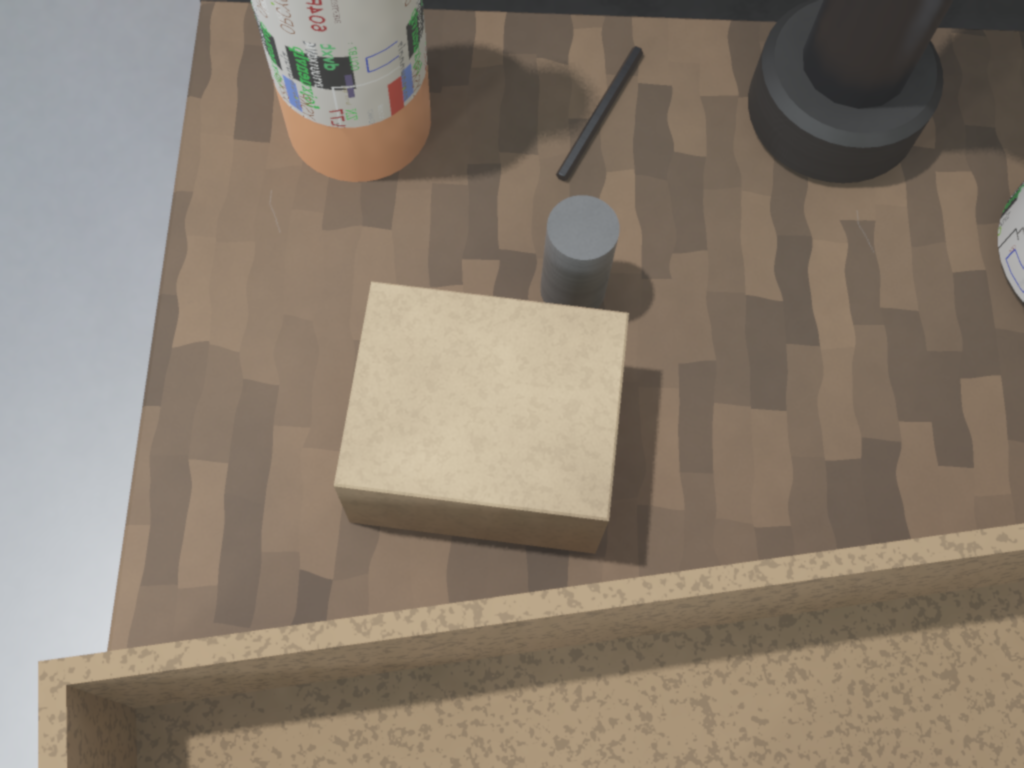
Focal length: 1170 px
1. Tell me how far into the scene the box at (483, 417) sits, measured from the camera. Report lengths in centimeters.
39.2
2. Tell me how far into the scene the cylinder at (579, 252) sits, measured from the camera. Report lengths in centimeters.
41.4
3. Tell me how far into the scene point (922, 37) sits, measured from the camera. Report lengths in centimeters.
42.0
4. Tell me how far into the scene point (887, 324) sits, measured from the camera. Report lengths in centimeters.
46.3
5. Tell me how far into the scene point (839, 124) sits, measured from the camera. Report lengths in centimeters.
45.4
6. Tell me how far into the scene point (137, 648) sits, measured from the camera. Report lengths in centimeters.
33.9
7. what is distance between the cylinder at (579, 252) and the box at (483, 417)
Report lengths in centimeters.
7.0
